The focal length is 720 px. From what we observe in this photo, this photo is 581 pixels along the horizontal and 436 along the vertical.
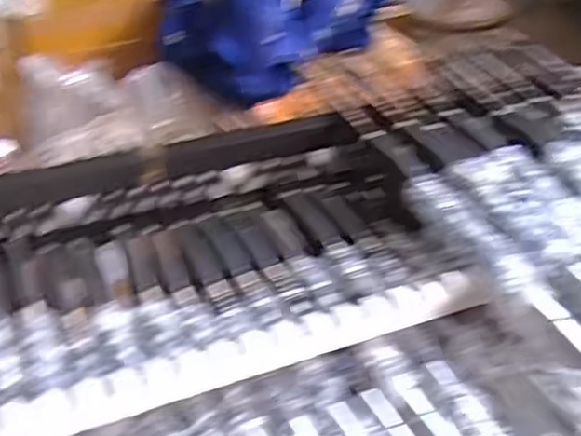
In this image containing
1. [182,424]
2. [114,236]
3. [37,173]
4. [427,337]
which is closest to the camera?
[182,424]

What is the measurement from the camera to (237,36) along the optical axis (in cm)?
158.2

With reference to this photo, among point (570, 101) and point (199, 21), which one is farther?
point (199, 21)

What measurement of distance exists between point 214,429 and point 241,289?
16.3 cm

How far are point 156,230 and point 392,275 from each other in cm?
25.8

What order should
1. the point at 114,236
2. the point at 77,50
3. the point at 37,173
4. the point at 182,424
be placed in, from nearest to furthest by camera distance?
the point at 182,424 → the point at 114,236 → the point at 37,173 → the point at 77,50

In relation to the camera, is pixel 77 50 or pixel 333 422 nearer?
pixel 333 422

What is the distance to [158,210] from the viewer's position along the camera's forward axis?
0.815 m

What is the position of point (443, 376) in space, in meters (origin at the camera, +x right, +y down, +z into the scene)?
(0.131, 0.136, 0.634)

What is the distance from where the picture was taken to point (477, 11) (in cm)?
279.2

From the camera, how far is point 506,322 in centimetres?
63.4

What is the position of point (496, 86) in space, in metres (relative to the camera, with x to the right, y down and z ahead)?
(0.268, -0.171, 0.942)

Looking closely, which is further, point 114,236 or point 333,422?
point 114,236

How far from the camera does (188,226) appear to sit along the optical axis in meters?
0.800

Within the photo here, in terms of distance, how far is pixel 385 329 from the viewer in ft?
2.097

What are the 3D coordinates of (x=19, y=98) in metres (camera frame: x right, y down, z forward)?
(-0.604, -0.266, 1.583)

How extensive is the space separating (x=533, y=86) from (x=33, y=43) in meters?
1.242

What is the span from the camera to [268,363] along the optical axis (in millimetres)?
598

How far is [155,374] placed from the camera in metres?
0.577

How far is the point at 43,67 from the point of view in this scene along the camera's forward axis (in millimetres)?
1552

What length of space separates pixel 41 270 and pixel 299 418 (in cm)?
30.3

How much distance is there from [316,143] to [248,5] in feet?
2.502

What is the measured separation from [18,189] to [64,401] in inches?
13.97
